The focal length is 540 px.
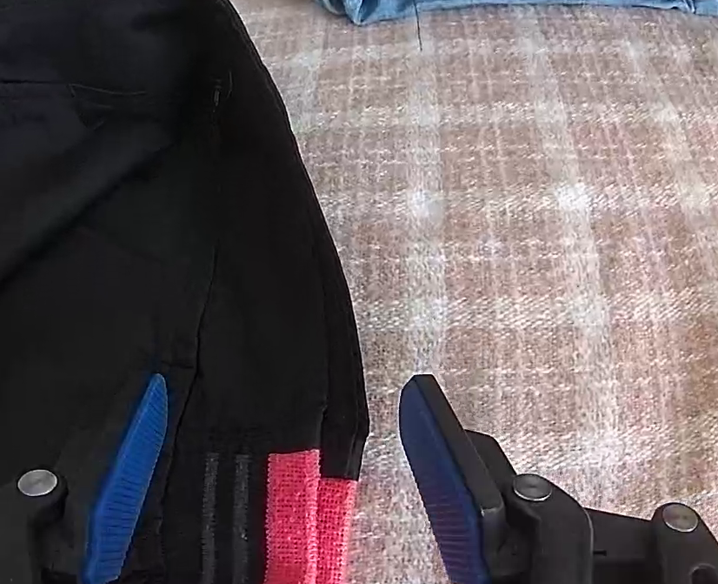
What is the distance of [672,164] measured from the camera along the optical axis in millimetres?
158

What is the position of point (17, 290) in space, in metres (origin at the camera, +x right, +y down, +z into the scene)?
(-0.119, 0.002, 0.161)

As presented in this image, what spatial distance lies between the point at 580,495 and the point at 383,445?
5.3 centimetres

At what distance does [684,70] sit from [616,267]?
0.103 meters

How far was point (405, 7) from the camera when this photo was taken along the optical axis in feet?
0.669

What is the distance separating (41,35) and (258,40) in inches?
3.85

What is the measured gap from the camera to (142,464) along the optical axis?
9.0cm

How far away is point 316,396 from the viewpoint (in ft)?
0.419

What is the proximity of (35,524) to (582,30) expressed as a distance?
0.791ft

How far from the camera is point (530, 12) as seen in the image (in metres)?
0.201

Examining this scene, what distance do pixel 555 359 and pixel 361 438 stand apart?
0.183ft

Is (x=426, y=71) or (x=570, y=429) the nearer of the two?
(x=570, y=429)

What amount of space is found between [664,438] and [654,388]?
0.014 meters

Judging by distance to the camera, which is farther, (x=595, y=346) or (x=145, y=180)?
(x=145, y=180)

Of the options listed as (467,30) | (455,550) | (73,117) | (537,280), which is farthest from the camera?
(467,30)

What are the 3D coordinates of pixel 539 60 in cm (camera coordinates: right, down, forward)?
(7.4, -8.8, 18.7)

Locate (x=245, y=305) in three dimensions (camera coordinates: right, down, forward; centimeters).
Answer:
(-3.1, 0.4, 14.4)

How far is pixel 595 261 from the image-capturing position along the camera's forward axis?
5.82 inches

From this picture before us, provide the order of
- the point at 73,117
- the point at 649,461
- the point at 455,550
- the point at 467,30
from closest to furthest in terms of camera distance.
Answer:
the point at 455,550, the point at 649,461, the point at 73,117, the point at 467,30

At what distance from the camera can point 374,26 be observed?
0.210 m

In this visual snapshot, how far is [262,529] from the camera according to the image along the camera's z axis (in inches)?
4.56

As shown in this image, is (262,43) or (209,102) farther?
(262,43)

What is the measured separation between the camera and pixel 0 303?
0.526 feet
